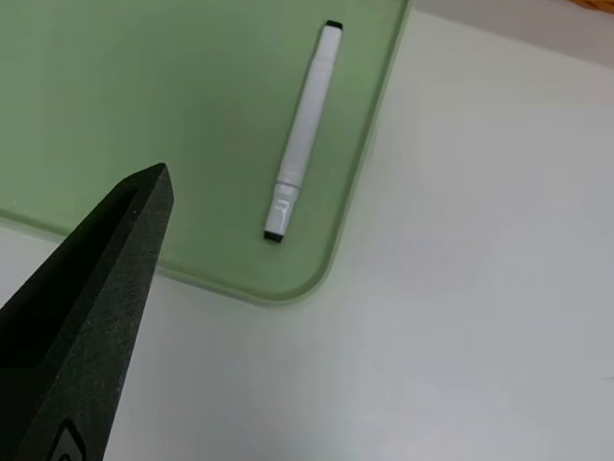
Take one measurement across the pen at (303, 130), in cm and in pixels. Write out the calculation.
Actual size ≈ 15.2 cm
Edges: (271, 240), (335, 22)
Apparent size = √((335 − 271)² + (240 − 22)²) = 227 px
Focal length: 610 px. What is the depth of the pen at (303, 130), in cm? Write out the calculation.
Distance = focal length × actual size / apparent size = 610 × 15.2 / 227 = 40.8 cm
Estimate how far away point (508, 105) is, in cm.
42.0
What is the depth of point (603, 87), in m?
0.425
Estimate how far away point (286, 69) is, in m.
0.416
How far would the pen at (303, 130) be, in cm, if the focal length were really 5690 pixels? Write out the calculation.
Distance = focal length × actual size / apparent size = 5690 × 15.2 / 227 = 381.0 cm
